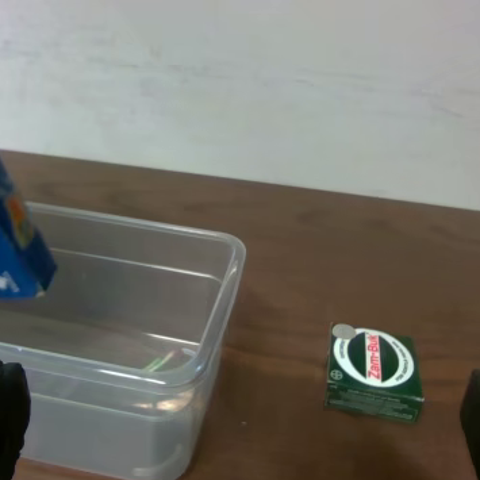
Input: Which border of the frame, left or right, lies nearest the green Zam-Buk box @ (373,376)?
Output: Right
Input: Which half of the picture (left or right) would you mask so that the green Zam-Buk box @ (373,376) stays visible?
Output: Left
